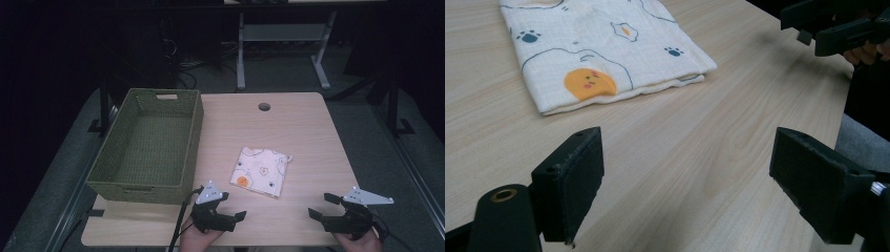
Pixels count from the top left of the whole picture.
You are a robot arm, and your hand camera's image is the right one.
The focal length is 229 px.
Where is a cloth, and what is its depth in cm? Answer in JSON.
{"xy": [597, 47], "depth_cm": 18.9}
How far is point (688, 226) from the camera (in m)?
0.131
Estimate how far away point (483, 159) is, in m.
0.125
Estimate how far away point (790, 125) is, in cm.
21.0
